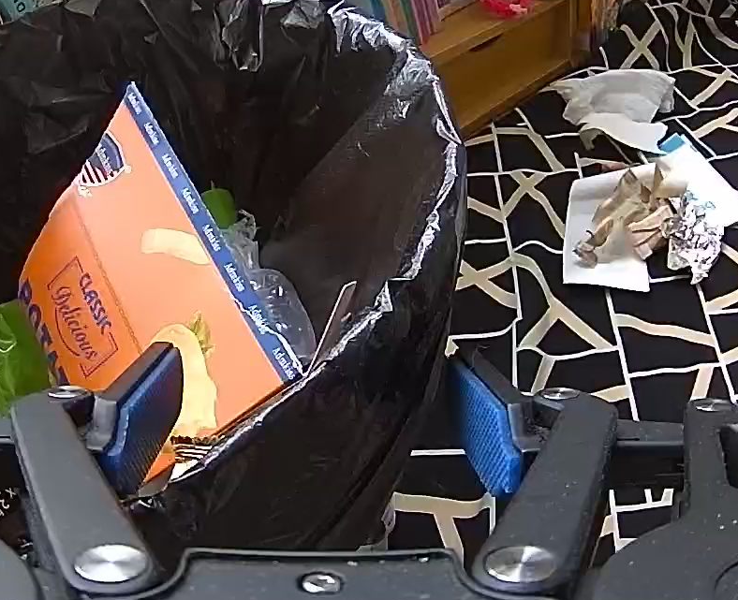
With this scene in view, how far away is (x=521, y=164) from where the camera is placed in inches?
21.37

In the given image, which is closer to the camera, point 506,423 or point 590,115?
point 506,423

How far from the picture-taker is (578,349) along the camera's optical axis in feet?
1.348

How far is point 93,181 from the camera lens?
25.6cm

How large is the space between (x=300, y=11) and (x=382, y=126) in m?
0.074

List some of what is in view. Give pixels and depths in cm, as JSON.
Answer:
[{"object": "orange box", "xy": [137, 277], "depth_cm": 24.0}, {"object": "wooden shelf", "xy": [502, 41], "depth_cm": 58.2}]

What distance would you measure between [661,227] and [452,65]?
8.87 inches

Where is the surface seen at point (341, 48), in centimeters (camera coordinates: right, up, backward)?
(-1.0, 9.9, -26.2)

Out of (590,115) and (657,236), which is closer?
(657,236)

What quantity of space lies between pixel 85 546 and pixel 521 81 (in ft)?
2.019

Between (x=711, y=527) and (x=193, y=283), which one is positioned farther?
(x=193, y=283)

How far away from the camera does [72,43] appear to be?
0.952 feet

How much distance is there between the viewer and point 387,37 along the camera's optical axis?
0.771 ft

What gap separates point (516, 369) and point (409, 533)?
0.117 m

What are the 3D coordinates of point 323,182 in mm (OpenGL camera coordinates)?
(-19, 48, -284)

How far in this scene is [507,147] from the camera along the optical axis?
0.560m

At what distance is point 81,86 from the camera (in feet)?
0.980

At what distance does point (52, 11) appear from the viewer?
0.924ft
